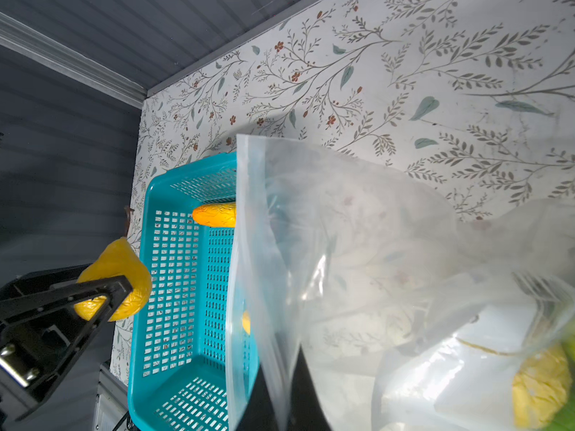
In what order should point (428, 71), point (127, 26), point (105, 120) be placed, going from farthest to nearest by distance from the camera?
point (105, 120) > point (127, 26) > point (428, 71)

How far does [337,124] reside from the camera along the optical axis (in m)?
0.339

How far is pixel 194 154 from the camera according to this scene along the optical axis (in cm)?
52.6

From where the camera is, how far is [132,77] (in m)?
0.670

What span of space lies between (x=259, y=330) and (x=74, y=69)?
0.828 meters

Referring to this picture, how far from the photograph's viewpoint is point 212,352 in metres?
0.428

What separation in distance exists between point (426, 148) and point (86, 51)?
786 millimetres

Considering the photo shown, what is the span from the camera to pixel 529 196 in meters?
0.223

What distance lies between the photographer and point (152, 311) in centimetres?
40.4

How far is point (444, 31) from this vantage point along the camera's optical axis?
0.275 meters

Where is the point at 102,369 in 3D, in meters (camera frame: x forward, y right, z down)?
(0.649, -0.494, 0.385)

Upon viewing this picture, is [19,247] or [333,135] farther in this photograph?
[19,247]

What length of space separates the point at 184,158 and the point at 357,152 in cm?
40.2

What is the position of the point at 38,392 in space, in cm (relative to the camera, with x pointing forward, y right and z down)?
(15.3, -15.7, 10.5)

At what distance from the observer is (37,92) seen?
1.820ft

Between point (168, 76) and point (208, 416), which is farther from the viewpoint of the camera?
point (168, 76)

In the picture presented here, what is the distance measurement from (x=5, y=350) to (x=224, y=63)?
0.517 m

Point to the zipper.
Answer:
(242, 223)
